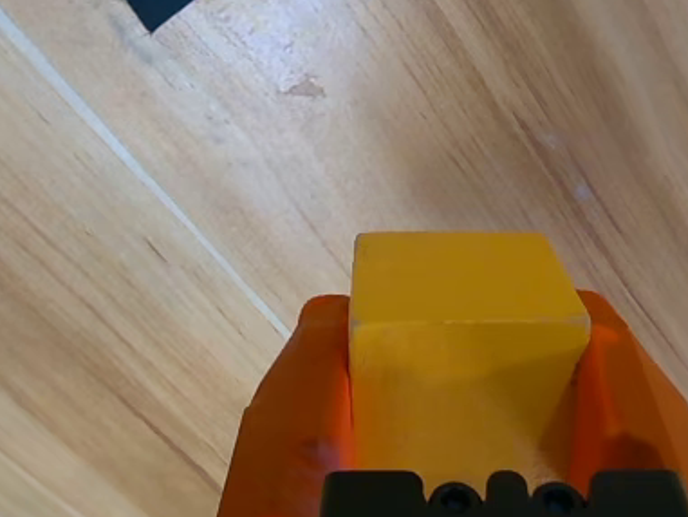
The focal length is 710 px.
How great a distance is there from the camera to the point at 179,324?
23.2 cm

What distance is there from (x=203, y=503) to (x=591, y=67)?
0.199m

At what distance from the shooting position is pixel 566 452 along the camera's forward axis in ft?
0.424

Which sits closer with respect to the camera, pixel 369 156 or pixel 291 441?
pixel 291 441

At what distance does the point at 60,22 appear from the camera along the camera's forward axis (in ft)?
0.646

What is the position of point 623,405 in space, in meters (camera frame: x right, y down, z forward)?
(0.043, 0.022, 0.103)

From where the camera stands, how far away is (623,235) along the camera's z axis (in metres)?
0.209

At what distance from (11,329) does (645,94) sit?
0.207 meters

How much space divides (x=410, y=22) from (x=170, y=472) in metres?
0.174

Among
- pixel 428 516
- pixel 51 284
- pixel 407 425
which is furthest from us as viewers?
pixel 51 284

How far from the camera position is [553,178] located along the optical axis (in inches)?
8.00

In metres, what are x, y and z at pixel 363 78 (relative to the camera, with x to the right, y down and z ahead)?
(0.006, -0.049, 0.196)

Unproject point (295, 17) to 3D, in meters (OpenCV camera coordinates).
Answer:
(-0.012, -0.064, 0.191)

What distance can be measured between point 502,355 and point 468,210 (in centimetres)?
9.5

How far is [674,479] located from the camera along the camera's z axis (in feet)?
0.254

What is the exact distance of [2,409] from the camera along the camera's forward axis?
0.821ft

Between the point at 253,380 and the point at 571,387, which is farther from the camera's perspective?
the point at 253,380

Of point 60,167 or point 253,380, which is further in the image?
point 253,380

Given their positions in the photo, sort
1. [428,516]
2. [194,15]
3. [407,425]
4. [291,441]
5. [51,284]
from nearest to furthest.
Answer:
[428,516] → [291,441] → [407,425] → [194,15] → [51,284]

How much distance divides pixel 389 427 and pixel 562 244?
0.108 meters

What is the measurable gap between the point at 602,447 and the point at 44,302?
0.186m

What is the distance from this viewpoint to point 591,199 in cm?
20.5

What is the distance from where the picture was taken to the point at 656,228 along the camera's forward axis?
20.7cm
